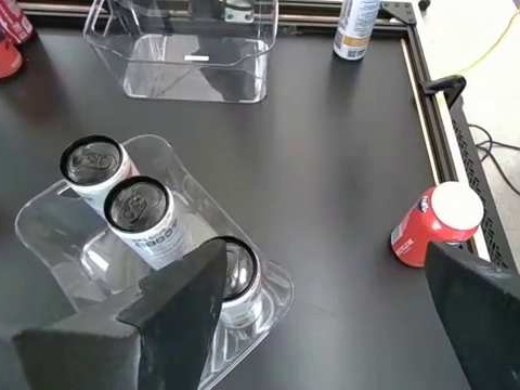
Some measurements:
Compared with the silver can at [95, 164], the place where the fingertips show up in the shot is lower.
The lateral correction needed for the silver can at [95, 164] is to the left.
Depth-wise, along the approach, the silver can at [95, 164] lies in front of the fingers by 206 mm.
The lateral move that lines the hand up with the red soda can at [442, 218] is 140 mm right.
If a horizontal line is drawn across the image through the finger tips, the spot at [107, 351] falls below it.
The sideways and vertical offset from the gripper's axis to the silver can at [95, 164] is 187 mm left and 27 mm down.
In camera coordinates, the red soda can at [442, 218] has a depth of 350 mm.
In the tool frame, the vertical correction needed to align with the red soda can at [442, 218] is 88 mm down.
